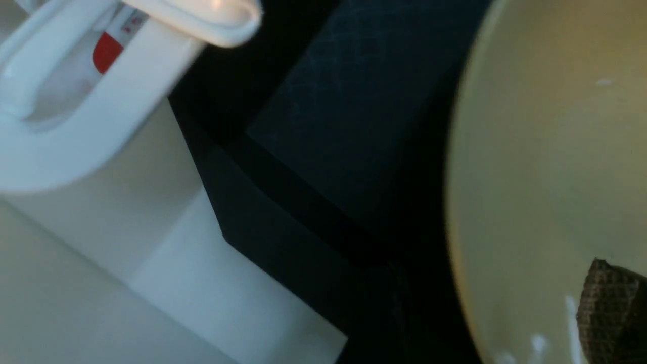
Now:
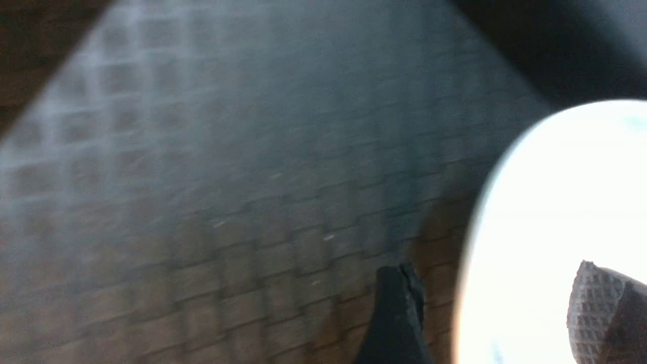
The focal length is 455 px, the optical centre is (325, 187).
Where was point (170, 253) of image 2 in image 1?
out of view
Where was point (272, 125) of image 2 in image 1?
out of view
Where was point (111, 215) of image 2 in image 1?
out of view
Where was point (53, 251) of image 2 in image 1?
out of view
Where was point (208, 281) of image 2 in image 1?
out of view
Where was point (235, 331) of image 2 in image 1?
out of view
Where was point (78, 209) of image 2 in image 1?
out of view
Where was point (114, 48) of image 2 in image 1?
out of view
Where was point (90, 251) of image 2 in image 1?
out of view
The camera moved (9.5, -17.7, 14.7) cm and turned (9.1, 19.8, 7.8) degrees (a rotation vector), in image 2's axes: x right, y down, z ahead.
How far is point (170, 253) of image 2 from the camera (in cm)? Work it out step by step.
Same point in image 1: out of view, so can't triangulate
Depth by eye ≈ 12.4 cm
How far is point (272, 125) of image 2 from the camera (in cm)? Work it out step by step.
Same point in image 1: out of view, so can't triangulate
Depth by eye ≈ 13.7 cm
